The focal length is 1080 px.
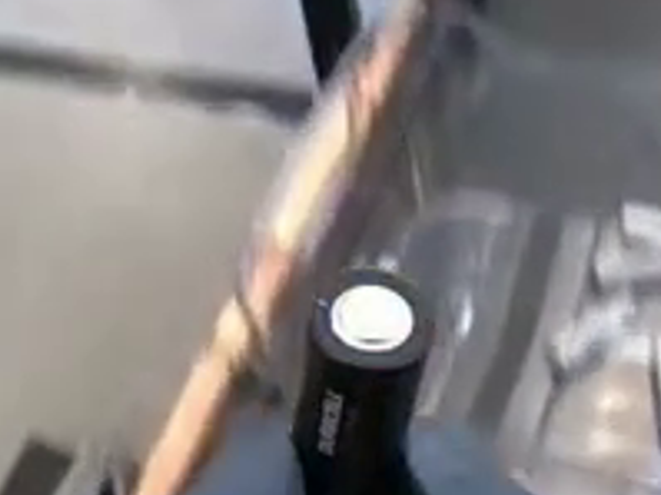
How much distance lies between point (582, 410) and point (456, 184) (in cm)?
13.2

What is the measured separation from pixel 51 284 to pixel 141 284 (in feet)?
0.48

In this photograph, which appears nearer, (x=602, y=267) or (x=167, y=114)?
(x=602, y=267)

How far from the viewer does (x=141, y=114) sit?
1803mm

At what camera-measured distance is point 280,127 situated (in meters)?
1.73

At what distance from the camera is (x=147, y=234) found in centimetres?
163.8

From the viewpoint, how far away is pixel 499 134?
532mm

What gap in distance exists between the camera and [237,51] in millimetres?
1861

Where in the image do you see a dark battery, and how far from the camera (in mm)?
(353, 387), 88 mm

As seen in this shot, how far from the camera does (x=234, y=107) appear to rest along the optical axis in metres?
1.77

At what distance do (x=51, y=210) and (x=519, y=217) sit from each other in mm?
1317

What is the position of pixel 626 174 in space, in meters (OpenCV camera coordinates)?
(0.133, -0.033, 0.503)

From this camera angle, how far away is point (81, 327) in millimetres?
1547

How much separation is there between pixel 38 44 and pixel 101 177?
0.39 meters

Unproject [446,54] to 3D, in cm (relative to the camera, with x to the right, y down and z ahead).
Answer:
(5.8, -9.9, 56.9)

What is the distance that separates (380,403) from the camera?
0.09m
